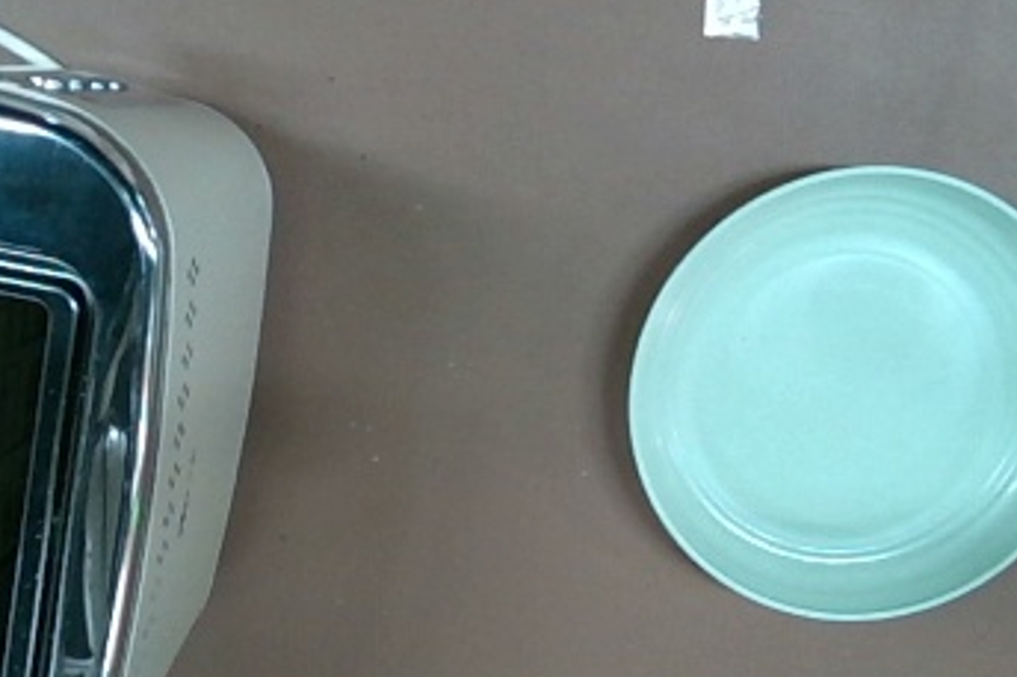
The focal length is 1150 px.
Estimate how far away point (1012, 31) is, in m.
0.479
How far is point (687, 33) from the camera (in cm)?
48.1
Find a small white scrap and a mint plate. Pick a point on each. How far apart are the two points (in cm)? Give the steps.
Small white scrap: at (731, 1), depth ≈ 47.8 cm
Mint plate: at (861, 397), depth ≈ 50.0 cm
Difference across the image ≈ 17.9 cm
Depth difference = 50.0 - 47.8 = 2.2 cm
Total distance = √(difference across the image² + depth difference²) = √(17.9² + 2.2²) = 18.0 cm
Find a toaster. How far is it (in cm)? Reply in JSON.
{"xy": [140, 441], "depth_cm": 32.8}
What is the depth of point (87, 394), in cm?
32.1
